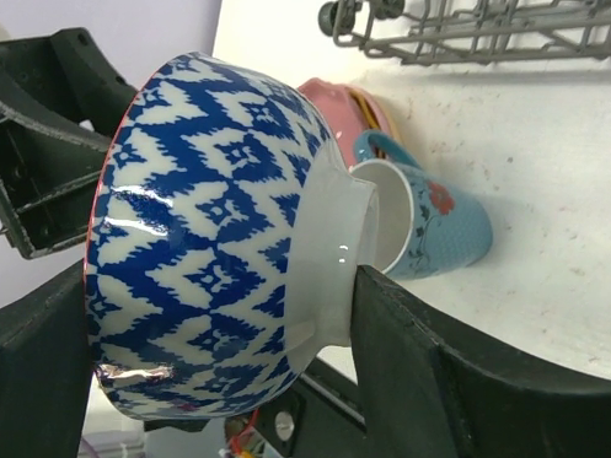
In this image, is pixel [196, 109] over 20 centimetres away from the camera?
No
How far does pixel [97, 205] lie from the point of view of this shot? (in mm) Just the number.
114
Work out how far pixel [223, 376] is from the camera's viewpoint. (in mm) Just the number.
128
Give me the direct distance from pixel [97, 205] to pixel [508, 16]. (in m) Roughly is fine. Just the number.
0.39
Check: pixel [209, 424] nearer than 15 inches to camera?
No
